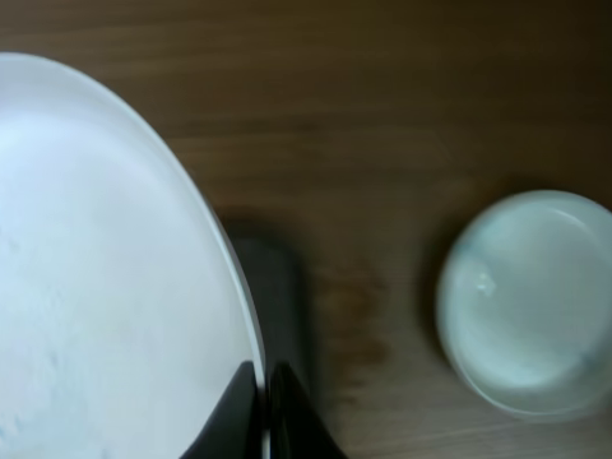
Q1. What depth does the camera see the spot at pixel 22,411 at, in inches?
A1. Its depth is about 4.7 in.

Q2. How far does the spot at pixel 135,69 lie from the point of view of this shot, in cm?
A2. About 31.9 cm from the camera.

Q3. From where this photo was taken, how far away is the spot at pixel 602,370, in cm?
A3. Approximately 38.5 cm.

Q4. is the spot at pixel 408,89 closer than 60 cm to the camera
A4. yes

